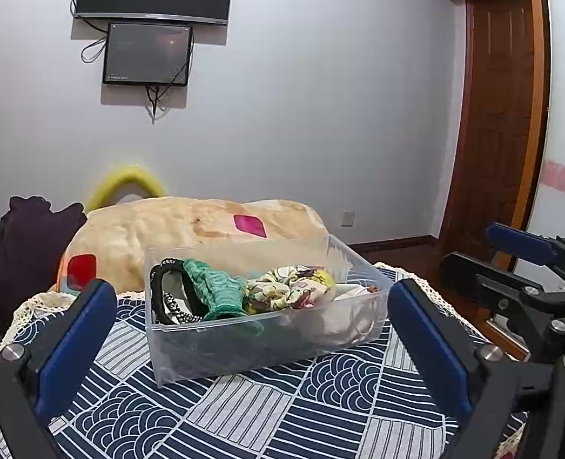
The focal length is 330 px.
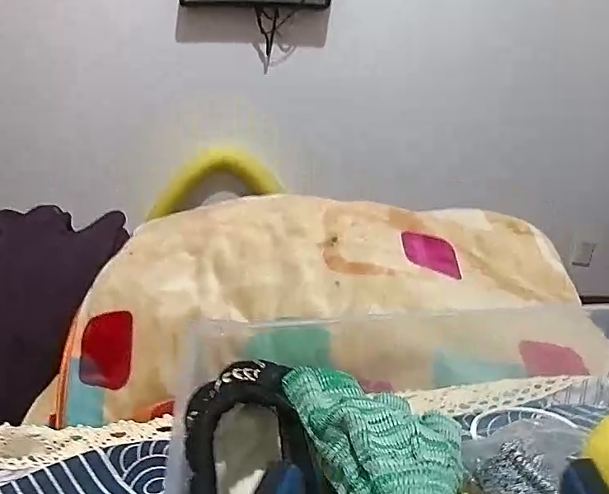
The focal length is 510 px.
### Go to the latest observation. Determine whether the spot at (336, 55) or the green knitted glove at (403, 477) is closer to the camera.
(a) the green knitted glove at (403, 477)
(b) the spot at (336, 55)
(a) the green knitted glove at (403, 477)

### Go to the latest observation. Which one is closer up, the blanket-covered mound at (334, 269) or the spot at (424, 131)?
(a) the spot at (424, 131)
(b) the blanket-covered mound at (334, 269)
(b) the blanket-covered mound at (334, 269)

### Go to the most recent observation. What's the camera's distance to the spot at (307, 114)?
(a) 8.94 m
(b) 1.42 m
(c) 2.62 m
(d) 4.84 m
(b) 1.42 m

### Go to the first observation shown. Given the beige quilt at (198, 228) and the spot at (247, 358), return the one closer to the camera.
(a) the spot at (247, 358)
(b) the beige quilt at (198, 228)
(a) the spot at (247, 358)

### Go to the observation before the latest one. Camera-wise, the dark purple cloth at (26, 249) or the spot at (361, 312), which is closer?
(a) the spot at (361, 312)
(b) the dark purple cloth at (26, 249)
(a) the spot at (361, 312)

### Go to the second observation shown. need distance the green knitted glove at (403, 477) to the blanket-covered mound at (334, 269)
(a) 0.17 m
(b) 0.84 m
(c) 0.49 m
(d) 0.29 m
(c) 0.49 m

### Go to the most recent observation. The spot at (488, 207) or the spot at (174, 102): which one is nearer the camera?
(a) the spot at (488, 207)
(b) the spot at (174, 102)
(b) the spot at (174, 102)

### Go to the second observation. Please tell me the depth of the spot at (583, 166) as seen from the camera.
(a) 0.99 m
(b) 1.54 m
(b) 1.54 m

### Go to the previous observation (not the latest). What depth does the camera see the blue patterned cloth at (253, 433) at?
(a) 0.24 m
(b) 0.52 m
(a) 0.24 m

